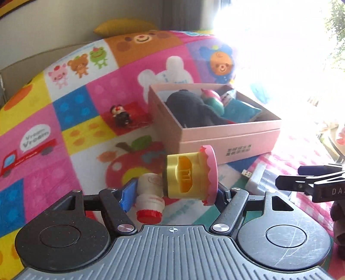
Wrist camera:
The z-distance from the camera to the box at (x=215, y=138) is 20.1 cm.
Of the cartoon mat at (x=64, y=112) and the snow-globe toy at (x=189, y=174), the camera is farther from the cartoon mat.
In camera coordinates, the small dark figurine at (x=121, y=115) has a depth of 29.6 cm.
Measured across, the small dark figurine at (x=121, y=115) comes to 3.0 cm.
